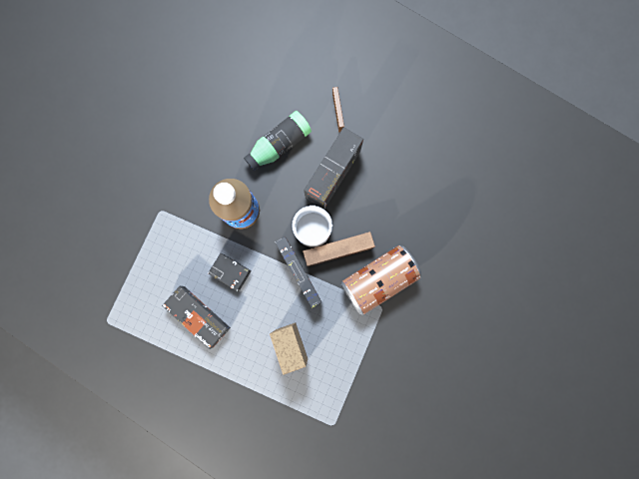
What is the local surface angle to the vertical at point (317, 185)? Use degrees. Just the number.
90
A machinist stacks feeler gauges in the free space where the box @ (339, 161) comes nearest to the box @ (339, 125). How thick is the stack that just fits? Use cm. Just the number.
1.6
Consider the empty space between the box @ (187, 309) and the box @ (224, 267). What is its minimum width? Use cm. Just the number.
4.6
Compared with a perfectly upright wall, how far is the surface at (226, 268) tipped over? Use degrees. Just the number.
90
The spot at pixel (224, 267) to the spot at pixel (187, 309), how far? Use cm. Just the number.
9.3
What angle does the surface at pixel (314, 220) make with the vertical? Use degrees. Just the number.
90
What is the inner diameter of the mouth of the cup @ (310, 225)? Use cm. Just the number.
5.9
